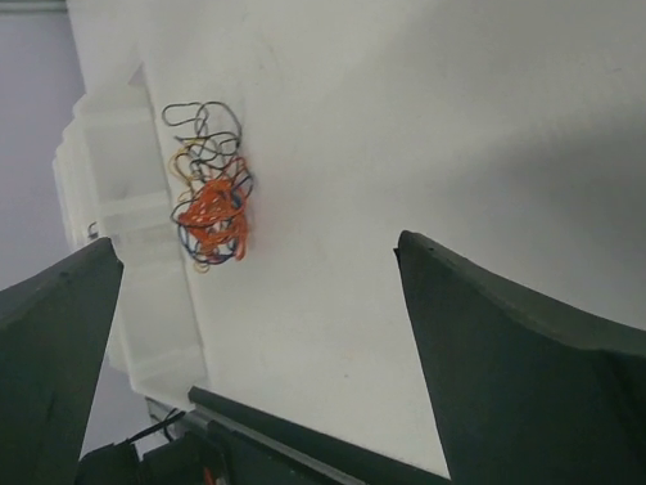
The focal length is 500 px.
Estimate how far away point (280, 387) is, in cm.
36.3
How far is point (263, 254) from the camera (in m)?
0.352
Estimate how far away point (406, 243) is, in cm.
14.1
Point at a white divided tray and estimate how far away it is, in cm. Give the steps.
Pixel: (109, 166)
Edge pixels: (93, 93), (156, 399)
Apparent size = √((156 − 93)² + (399 − 93)²) = 312 px
Actual size ≈ 31.2 cm
Depth = focal length × actual size / apparent size = 500 × 31.2 / 312 = 50.0 cm
